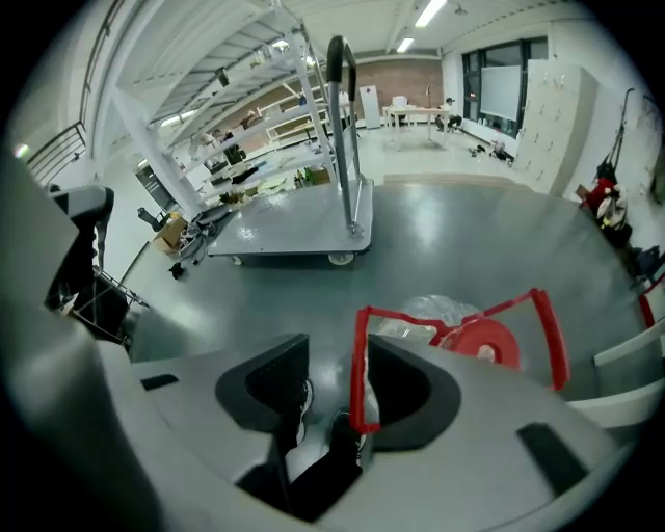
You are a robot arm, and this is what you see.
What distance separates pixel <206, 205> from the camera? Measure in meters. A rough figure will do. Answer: 1.85 m
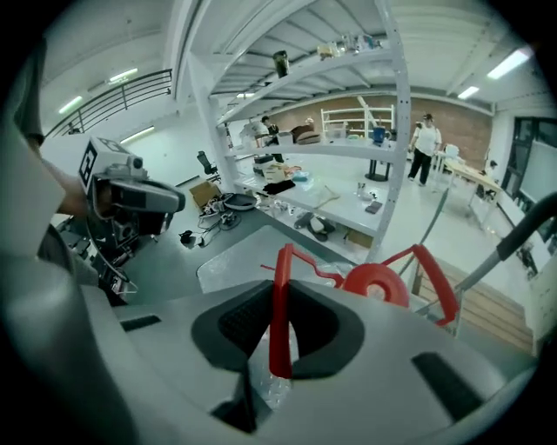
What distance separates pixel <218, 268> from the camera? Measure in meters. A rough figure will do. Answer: 0.78 m
